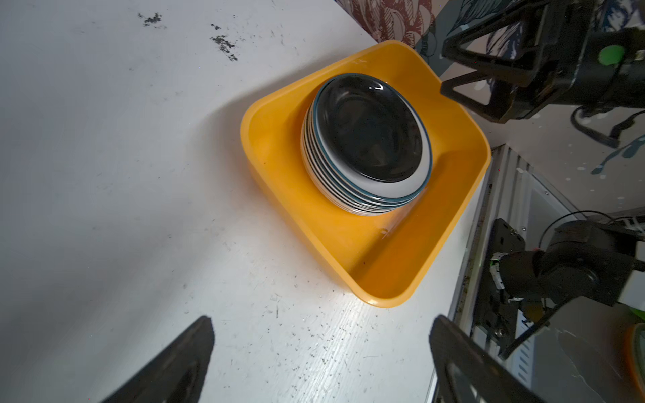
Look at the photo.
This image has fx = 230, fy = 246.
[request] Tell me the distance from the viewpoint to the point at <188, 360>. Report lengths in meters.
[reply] Maybe 0.077 m.
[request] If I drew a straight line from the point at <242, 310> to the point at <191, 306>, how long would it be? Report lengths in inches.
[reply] Around 1.9 in, point to point.
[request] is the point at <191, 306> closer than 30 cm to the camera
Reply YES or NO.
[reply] YES
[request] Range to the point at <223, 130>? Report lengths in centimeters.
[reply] It's about 29.3 cm away.
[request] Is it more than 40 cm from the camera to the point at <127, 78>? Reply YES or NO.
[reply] NO
